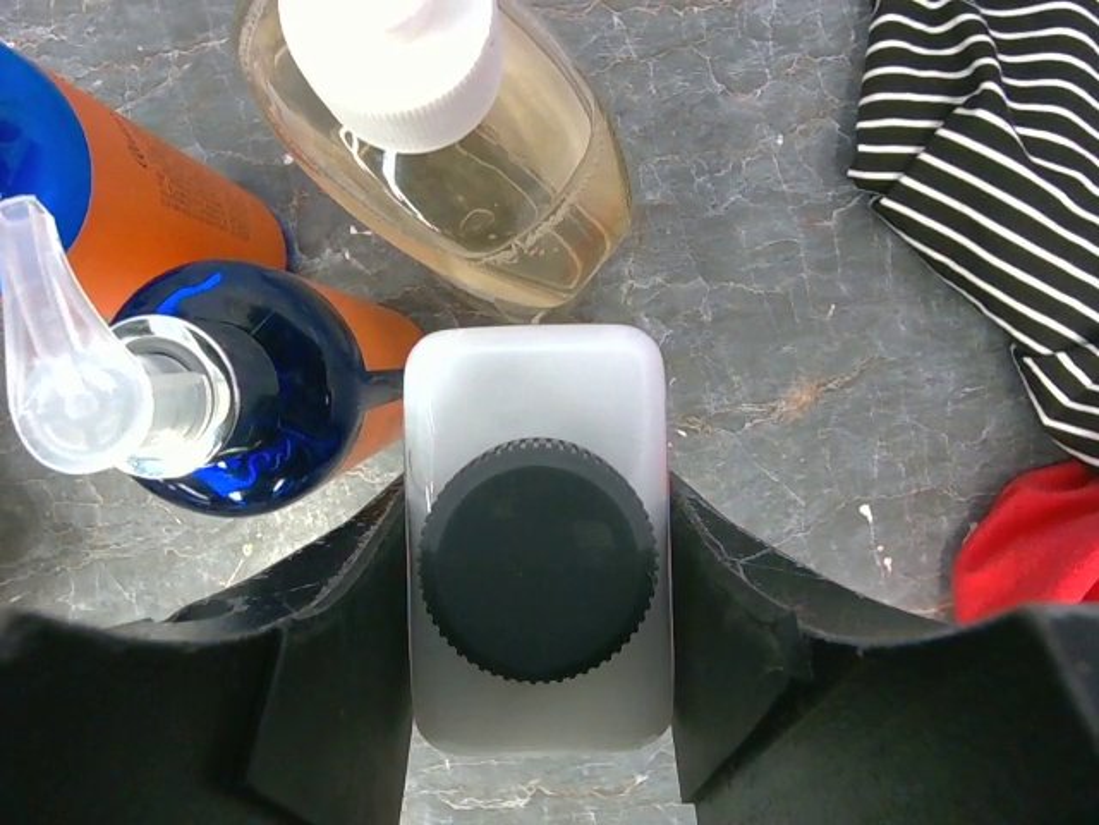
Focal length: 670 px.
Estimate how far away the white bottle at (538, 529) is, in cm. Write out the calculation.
True size ≈ 7.6 cm
Edges: (533, 328), (544, 752)
Apparent size = sqrt((544 - 533)^2 + (752 - 328)^2) = 424 px
Depth = focal length * true size / apparent size = 670 * 7.6 / 424 = 12.0 cm
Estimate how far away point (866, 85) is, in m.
0.255
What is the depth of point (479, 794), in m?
0.288
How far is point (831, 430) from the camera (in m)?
0.278
